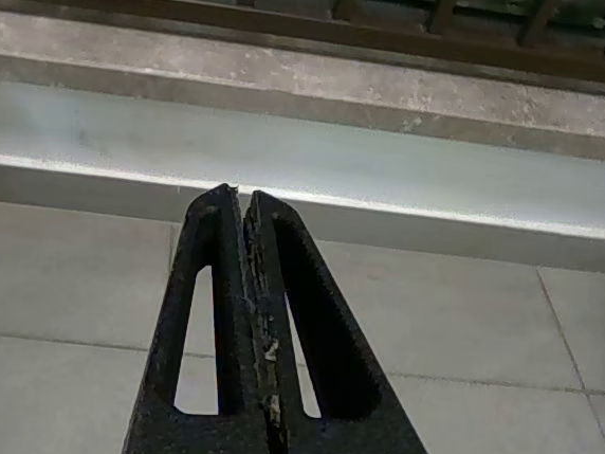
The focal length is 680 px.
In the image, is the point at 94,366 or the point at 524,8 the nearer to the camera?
the point at 94,366

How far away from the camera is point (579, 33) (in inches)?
41.51

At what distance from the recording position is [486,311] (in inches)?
43.36

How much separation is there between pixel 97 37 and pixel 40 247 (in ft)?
1.044

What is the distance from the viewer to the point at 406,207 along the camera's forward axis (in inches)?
42.99

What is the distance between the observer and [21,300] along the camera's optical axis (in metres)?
0.892

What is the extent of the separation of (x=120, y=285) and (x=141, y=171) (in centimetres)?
17.2

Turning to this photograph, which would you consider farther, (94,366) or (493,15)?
(493,15)

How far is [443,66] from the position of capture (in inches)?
38.72

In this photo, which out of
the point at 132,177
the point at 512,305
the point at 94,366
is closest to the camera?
the point at 94,366

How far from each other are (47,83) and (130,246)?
284mm

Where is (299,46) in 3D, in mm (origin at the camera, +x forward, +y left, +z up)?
(935, 7, 244)

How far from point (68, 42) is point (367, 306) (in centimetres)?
56.7

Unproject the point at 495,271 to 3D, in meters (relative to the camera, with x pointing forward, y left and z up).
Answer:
(1.169, -0.303, -0.071)

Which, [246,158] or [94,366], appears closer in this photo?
[94,366]

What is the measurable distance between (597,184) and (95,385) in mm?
787

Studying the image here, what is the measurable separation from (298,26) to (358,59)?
9.9 cm

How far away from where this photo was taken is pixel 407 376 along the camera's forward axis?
3.214ft

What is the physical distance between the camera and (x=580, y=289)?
1.190 meters

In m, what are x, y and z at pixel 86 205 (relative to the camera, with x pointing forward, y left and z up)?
(1.012, 0.332, 0.033)

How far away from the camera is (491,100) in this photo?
3.210 ft

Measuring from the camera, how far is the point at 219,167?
1004 millimetres

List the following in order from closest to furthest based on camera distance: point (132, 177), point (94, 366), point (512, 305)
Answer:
point (94, 366) < point (132, 177) < point (512, 305)
